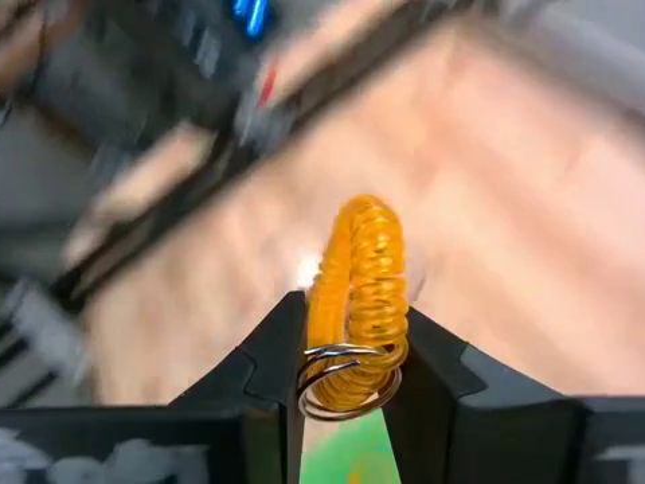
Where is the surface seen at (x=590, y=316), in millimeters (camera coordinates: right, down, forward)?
(245, 68, 410)

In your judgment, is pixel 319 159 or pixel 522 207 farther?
pixel 319 159

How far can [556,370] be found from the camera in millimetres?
401

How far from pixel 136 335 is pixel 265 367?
607mm

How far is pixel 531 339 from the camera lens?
420 mm

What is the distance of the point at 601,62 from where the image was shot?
1.667 ft

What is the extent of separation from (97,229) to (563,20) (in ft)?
2.440

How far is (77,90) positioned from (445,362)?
5.718 feet

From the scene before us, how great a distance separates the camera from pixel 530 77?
0.542 m

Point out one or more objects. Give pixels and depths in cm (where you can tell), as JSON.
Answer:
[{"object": "orange spring keychain", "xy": [363, 291], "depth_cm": 9.4}, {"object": "coil", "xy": [367, 256], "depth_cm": 9.9}, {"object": "metal ring", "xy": [339, 366]}]

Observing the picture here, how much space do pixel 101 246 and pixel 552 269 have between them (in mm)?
636

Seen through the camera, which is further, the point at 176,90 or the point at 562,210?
the point at 176,90

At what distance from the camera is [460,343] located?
7.8 cm

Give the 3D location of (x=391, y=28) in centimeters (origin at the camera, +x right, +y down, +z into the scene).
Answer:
(10.2, -31.7, 65.5)

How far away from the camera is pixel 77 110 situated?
147.7cm

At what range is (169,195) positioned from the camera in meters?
0.684

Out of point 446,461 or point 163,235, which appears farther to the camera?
point 163,235

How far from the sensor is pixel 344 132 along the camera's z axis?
621mm
